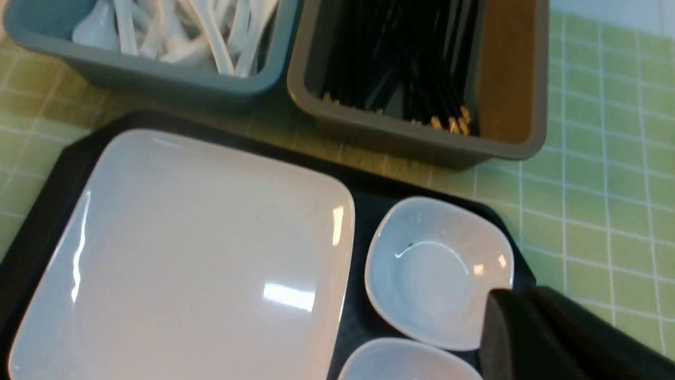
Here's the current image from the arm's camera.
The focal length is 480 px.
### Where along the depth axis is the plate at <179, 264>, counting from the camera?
418 mm

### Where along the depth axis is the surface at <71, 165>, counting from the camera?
417 mm

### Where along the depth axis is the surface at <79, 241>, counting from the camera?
408 mm

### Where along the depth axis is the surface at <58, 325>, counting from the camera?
384 mm

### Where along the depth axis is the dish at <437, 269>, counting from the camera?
449 mm

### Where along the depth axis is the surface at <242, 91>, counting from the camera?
395 mm

